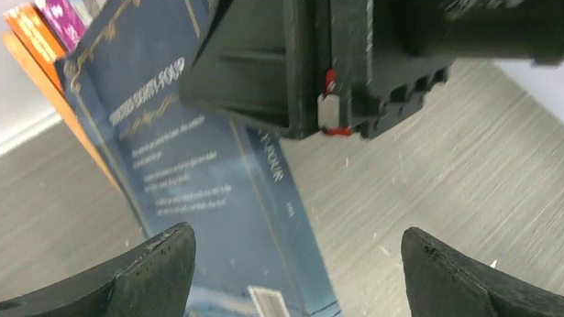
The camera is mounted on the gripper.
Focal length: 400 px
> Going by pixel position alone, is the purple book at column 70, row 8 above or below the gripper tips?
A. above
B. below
A. above
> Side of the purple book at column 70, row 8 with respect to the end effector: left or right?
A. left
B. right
A. left
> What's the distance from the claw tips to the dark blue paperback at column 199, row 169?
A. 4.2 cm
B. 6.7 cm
B. 6.7 cm
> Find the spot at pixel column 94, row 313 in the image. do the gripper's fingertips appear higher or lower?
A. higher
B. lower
A. higher
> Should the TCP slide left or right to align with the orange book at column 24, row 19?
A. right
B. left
B. left
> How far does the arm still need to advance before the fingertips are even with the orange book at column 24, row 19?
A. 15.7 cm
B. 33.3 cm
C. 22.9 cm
C. 22.9 cm
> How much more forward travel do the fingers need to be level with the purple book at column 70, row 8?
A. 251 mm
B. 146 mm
A. 251 mm
